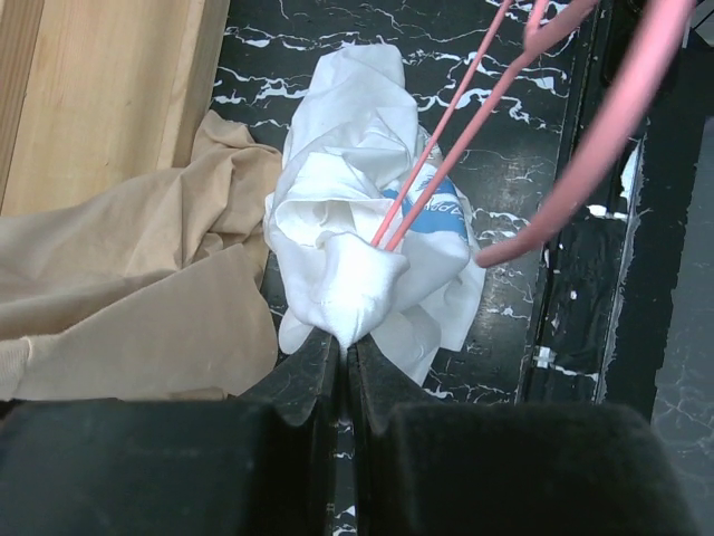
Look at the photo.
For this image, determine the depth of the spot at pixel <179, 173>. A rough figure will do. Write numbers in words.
Forty-three centimetres
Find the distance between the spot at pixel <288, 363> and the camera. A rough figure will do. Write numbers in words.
Ten centimetres
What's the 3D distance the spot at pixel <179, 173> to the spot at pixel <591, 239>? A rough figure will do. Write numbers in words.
Forty-two centimetres
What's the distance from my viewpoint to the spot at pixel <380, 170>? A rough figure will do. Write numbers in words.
Thirty-five centimetres
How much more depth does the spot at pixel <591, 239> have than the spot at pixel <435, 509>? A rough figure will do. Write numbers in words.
Forty-one centimetres
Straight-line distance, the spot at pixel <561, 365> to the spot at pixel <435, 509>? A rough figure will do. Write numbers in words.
Forty-seven centimetres
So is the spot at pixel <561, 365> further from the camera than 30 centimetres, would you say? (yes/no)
Yes
